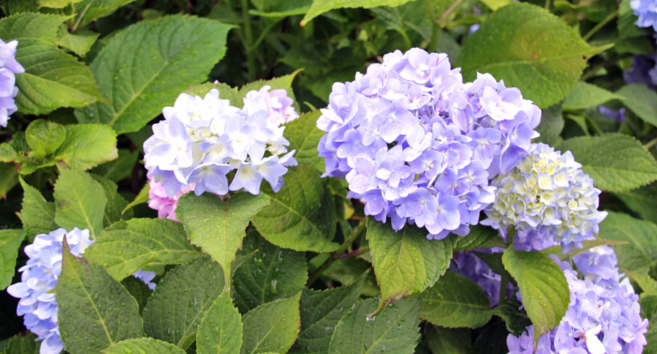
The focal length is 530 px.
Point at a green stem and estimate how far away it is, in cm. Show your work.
Location: (336, 253)
Edge pixels: (306, 285), (366, 218)
Apparent size = √((366 − 306)² + (285 − 218)²) = 90 px
True size ≈ 7.4 cm
Distance = focal length × true size ÷ apparent size = 530 × 7.4 ÷ 90 = 43.6 cm
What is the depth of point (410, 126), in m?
0.346
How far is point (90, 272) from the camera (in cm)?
35.4
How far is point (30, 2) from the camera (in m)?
0.497
